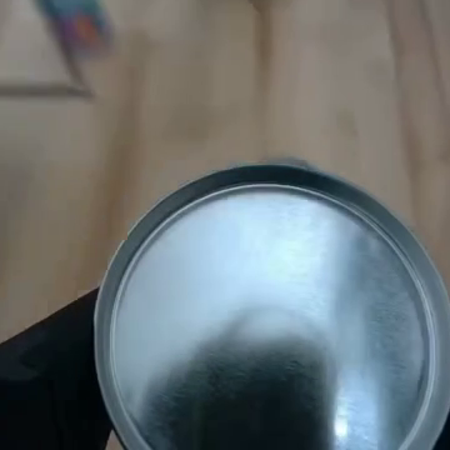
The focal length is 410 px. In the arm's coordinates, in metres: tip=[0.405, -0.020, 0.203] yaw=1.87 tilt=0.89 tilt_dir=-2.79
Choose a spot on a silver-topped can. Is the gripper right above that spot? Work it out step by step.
Silver-topped can: pixel (273, 318)
Spot straight below the gripper: (267, 299)
Gap right in the image ≈ 0.001 m
Gap up in the image ≈ -0.013 m
Image right, in the arm's axes = (cos(yaw), sin(yaw)) = (cos(1.87), sin(1.87)) = (-0.295, 0.956)
Image up, in the arm's axes = (-sin(yaw), cos(yaw)) = (-0.956, -0.295)
Move = gap right × image right + gap up × image up = 0.001 × (-0.295, 0.956) + (-0.013) × (-0.956, -0.295) = (0.012, 0.005) m
Goal = tip + move = (0.405, -0.020) + (0.012, 0.005) = (0.417, -0.015) m
Length of the move = √(0.012² + 0.005²) = 0.013 m
Lined up (within 0.02 m)? 0.013 < 0.02, so yes
